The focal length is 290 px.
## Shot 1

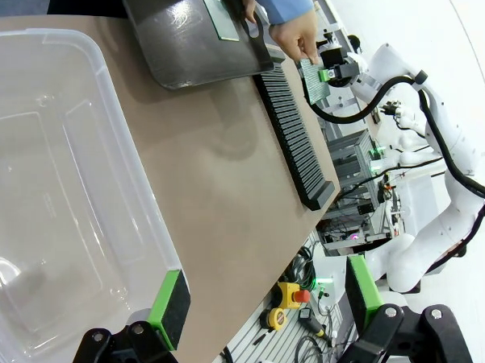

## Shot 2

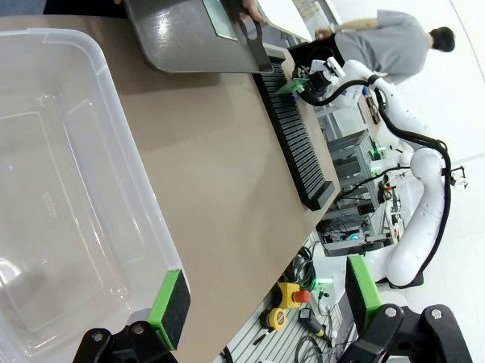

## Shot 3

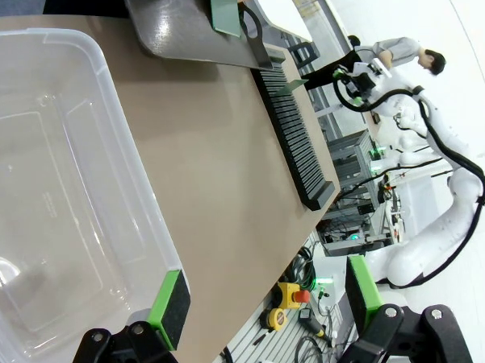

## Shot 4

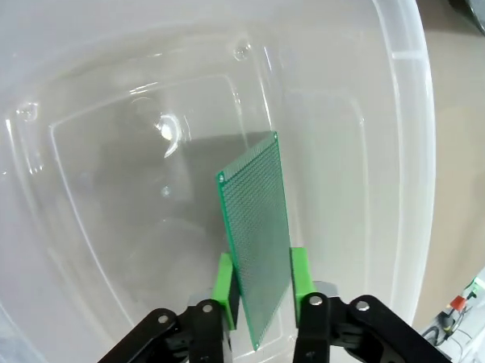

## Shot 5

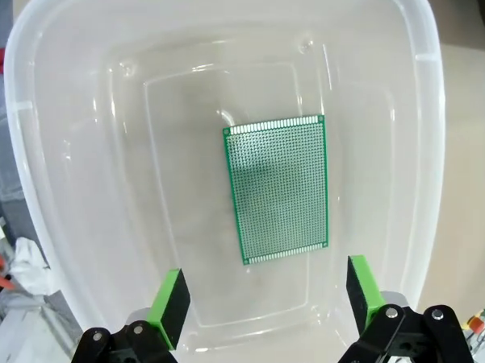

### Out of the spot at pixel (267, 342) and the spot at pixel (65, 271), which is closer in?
spot at pixel (65, 271)

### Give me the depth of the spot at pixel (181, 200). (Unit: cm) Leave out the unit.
22.7

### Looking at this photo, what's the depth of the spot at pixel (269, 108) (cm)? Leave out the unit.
21.7

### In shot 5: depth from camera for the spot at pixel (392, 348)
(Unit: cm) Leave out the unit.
8.3

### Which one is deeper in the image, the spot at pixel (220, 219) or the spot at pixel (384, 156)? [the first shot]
spot at pixel (384, 156)

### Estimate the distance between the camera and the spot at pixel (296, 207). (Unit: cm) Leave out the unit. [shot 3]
77.1

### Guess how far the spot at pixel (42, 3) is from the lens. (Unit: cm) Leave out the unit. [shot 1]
107.5

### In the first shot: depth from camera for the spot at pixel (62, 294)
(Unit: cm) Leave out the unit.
26.8

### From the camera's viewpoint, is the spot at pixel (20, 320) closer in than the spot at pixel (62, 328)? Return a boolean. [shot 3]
True

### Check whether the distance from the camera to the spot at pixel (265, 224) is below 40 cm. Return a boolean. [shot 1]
False

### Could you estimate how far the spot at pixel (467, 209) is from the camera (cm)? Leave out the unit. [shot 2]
323.5

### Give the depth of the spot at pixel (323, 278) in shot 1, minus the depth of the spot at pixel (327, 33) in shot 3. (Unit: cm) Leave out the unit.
-200.6

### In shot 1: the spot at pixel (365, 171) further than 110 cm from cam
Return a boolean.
True

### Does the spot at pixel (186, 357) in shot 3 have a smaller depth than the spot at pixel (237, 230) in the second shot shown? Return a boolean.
True

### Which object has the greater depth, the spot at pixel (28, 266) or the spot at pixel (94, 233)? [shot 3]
spot at pixel (94, 233)

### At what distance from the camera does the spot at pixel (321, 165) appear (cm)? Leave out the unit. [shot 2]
97.4

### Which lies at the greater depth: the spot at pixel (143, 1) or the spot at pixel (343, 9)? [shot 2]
spot at pixel (343, 9)

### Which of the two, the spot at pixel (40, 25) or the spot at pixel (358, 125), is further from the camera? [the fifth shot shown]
spot at pixel (358, 125)

